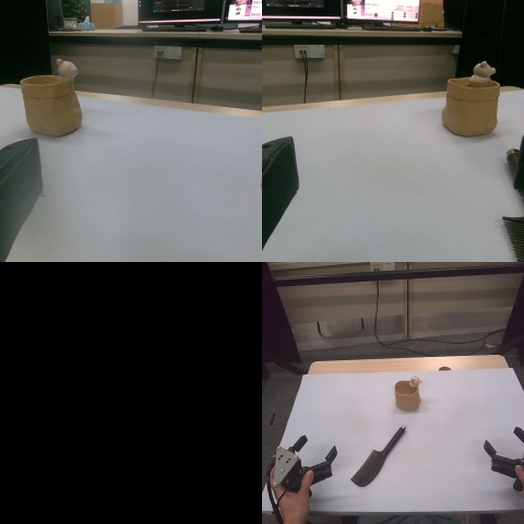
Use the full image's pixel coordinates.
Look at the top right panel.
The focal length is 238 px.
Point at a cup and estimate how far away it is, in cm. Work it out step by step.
Pixel: (471, 105)
Edge pixels: (446, 105), (497, 109)
Size in the image = √((497 − 446)² + (109 − 105)²) = 51 px
True size ≈ 7.6 cm
Distance = focal length × true size ÷ size in the image = 238 × 7.6 ÷ 51 = 35.5 cm
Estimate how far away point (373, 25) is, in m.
1.77
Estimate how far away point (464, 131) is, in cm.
35.9
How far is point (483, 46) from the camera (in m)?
1.41
